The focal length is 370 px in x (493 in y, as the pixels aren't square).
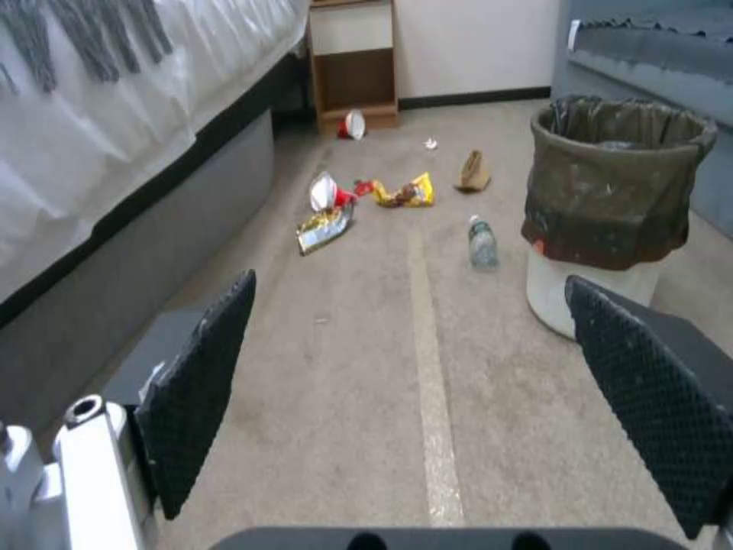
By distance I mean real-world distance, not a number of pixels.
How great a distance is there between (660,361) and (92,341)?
0.794m

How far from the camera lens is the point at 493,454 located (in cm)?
48.8

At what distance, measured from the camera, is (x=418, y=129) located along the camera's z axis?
1.638 m

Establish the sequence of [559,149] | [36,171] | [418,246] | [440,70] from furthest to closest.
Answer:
[440,70]
[418,246]
[559,149]
[36,171]

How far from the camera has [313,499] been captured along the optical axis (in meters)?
0.453

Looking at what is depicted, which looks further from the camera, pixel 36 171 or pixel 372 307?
pixel 372 307

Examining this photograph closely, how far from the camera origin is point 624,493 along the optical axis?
17.19 inches

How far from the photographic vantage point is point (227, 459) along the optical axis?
50.5 centimetres

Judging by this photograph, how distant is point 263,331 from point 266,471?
25.0 centimetres

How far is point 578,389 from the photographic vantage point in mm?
554

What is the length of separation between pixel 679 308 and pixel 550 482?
1.377ft

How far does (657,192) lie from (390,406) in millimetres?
422

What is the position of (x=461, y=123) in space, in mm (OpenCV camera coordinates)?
(420, -518, 1667)

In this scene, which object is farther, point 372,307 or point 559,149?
point 372,307

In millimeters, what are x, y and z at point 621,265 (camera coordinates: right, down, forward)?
(360, -14, 529)

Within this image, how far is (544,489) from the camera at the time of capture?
1.475 feet

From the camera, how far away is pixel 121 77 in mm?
544

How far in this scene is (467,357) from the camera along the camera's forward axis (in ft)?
2.033

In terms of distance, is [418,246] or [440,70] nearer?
[418,246]

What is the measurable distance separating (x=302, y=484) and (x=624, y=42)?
4.399 ft

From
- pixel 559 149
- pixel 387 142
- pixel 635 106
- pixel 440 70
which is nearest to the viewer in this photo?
pixel 559 149

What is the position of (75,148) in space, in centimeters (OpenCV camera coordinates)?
(-37.3, -12.4, 47.1)

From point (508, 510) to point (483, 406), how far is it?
0.127m
